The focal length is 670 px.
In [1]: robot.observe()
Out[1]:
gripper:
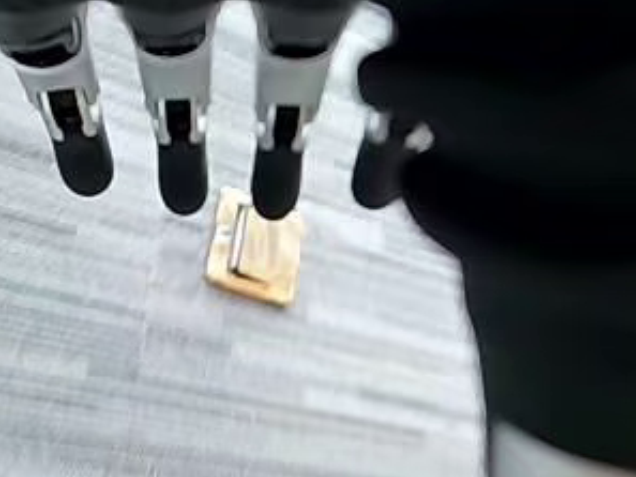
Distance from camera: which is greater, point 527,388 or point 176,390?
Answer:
point 176,390
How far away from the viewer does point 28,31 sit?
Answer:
111 mm
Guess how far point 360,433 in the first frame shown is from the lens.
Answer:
730 mm
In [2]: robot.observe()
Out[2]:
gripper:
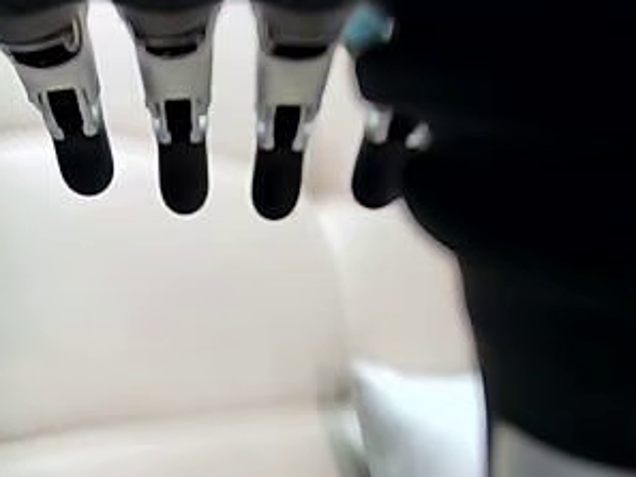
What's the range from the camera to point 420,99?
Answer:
61 mm
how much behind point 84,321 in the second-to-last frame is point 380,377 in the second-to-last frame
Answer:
147 mm
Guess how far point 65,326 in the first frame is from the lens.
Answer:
604 mm
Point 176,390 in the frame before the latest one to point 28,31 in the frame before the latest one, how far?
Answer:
568 mm
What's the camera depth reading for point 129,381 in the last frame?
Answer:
371 mm
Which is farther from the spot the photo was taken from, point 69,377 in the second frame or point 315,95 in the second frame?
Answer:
point 69,377 in the second frame
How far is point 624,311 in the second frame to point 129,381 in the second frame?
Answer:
353 mm
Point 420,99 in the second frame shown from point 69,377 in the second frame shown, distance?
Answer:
346 mm
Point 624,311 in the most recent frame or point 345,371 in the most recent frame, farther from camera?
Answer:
point 345,371 in the most recent frame
